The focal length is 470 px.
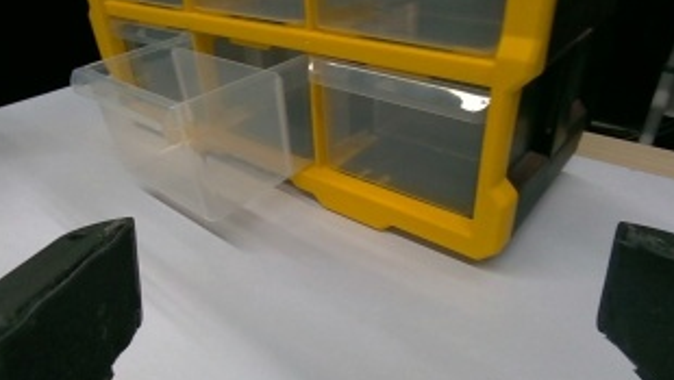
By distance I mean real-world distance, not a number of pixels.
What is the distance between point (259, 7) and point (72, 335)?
0.913 feet

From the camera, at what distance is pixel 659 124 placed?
1550 mm

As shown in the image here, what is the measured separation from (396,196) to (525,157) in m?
0.079

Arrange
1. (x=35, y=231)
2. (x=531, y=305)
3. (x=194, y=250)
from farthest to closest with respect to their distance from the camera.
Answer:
(x=35, y=231) → (x=194, y=250) → (x=531, y=305)

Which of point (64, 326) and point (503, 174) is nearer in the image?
point (64, 326)

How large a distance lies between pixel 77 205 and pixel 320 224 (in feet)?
0.633

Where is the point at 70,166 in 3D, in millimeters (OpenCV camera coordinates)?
(-236, -21, 410)

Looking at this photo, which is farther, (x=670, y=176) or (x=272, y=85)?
(x=670, y=176)

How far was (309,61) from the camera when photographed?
0.294 m

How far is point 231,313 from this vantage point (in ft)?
0.838

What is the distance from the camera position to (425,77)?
25.0 centimetres

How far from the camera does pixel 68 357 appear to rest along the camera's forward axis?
2.66 inches

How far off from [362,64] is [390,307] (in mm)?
137

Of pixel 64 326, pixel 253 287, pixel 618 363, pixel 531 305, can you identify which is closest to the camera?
pixel 64 326

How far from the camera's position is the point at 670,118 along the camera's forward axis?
61.50 inches

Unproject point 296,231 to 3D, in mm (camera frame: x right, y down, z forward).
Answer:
(-27, 28, 315)

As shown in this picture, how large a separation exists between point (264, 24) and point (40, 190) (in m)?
0.234

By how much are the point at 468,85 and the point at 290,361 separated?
0.532 ft

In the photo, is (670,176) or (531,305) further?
(670,176)

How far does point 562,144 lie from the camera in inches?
12.23

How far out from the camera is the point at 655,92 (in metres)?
1.472

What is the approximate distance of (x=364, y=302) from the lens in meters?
0.258

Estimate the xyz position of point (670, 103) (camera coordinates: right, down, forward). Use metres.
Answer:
(1.018, -0.265, 1.473)
